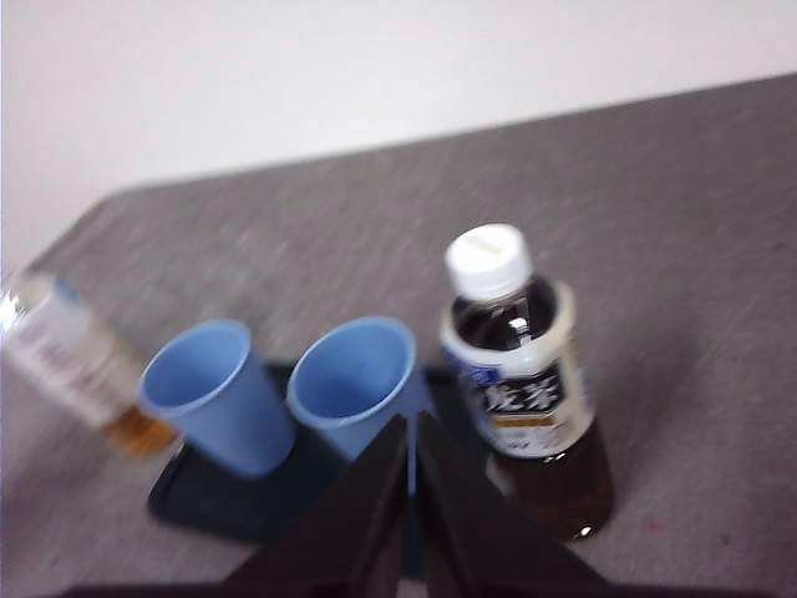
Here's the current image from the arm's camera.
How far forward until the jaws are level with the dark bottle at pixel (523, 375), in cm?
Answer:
About 9.9 centimeters
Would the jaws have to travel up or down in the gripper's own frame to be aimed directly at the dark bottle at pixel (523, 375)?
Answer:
Down
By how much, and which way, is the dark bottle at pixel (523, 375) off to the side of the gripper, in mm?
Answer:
Right by 47 millimeters
